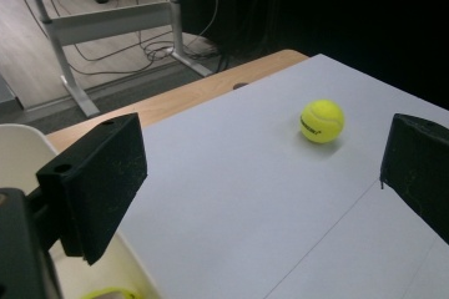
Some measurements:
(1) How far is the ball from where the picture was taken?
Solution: 390 mm
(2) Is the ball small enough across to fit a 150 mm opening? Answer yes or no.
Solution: Yes
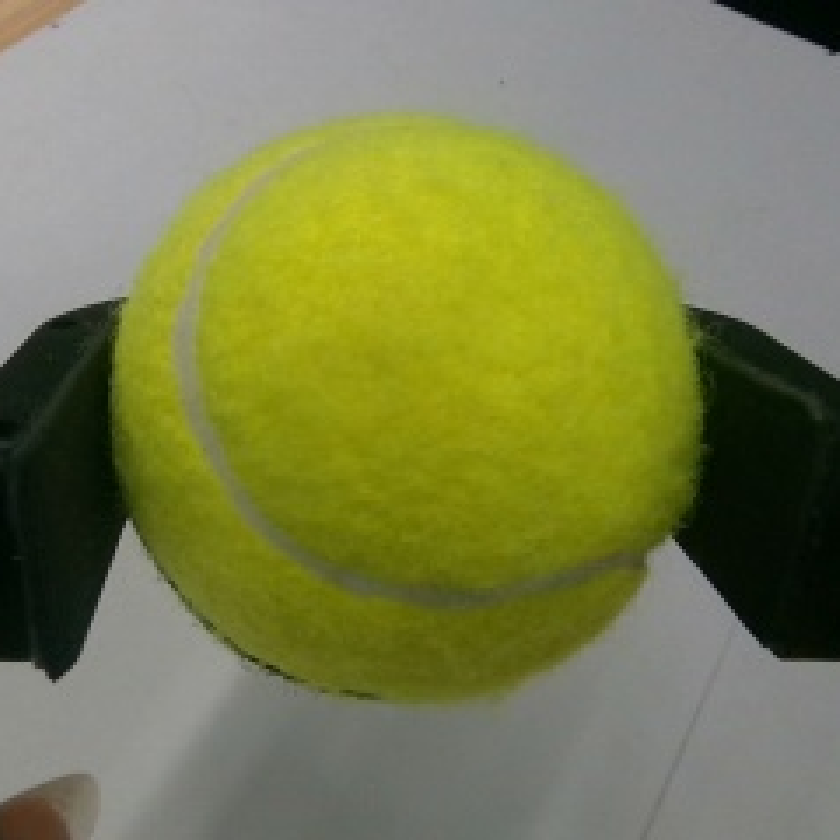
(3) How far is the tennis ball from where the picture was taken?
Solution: 77 mm
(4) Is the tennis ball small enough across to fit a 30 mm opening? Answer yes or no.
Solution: No
